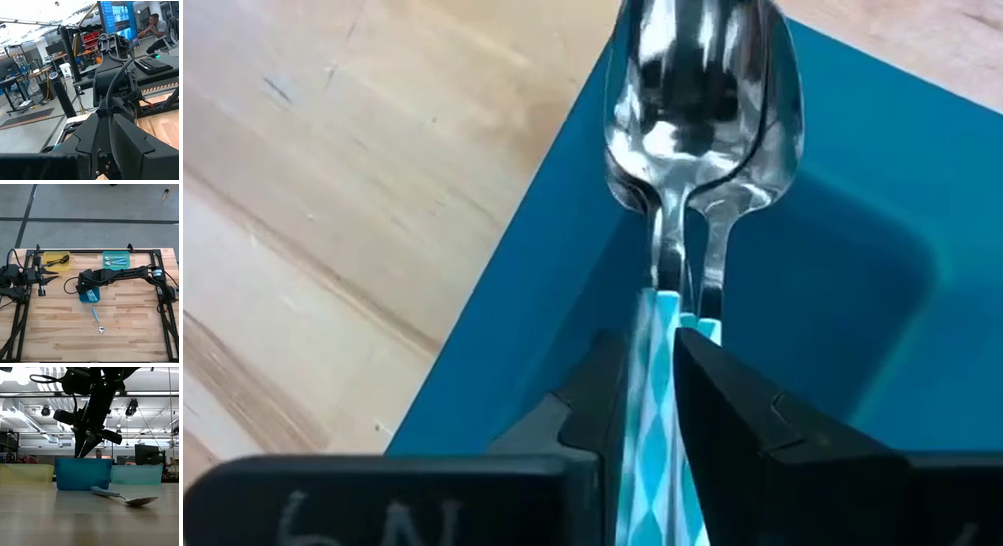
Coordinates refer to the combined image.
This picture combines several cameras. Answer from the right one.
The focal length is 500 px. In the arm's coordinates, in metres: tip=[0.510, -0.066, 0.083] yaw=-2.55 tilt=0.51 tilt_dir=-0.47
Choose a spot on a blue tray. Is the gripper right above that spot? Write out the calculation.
Blue tray: at (891, 304)
Where the gripper would land: (696, 337)
Error right in the picture ~ 0.066 m
Error up in the picture ~ 0.012 m
Picture right, in the arm's axes = (cos(yaw), sin(yaw)) = (cos(-2.55), sin(-2.55)) = (-0.830, -0.558)
Picture up, in the arm's axes = (-sin(yaw), cos(yaw)) = (0.558, -0.830)
Move = error right * picture right + error up * picture up = 0.066 * (-0.830, -0.558) + 0.012 * (0.558, -0.830) = (-0.048, -0.047) m
Target = tip + move = (0.510, -0.066) + (-0.048, -0.047) = (0.462, -0.113) m
Distance to move = sqrt((-0.048)**2 + (-0.047)**2) = 0.067 m
Lined up (within 0.02 m)? 0.067 >= 0.02, so no
